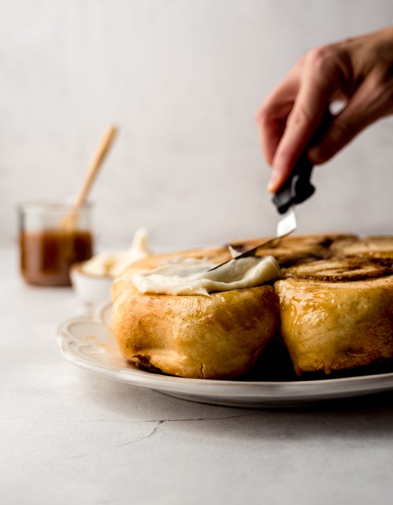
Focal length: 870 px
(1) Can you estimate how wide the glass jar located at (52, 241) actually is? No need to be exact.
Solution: 7 centimetres
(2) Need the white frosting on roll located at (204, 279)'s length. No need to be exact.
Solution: 9 centimetres
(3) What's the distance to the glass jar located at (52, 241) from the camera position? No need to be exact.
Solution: 81 centimetres
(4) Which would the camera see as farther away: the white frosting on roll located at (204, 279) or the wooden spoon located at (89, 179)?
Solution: the wooden spoon
